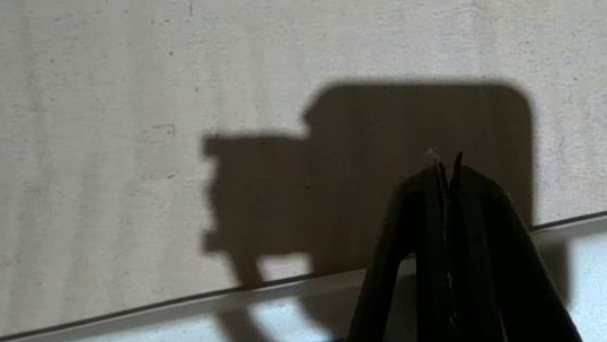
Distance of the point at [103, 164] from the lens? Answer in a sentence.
From the lens, the point at [103, 164] is about 0.164 m away.
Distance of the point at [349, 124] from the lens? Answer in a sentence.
From the lens, the point at [349, 124] is about 0.156 m away.
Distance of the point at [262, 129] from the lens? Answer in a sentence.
From the lens, the point at [262, 129] is about 0.159 m away.
